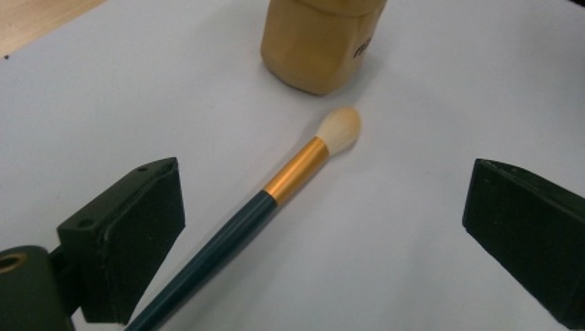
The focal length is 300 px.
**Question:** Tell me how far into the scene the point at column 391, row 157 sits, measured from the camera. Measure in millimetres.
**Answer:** Somewhere near 196 millimetres.

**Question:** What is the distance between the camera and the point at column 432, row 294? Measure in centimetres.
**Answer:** The camera is 15.7 centimetres from the point at column 432, row 294.

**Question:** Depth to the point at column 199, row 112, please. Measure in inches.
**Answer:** Depth: 7.5 inches.

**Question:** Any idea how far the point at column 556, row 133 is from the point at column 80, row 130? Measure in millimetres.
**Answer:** Close to 335 millimetres.

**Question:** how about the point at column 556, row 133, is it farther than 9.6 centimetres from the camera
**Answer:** Yep

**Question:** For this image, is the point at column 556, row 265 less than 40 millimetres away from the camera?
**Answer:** Nope

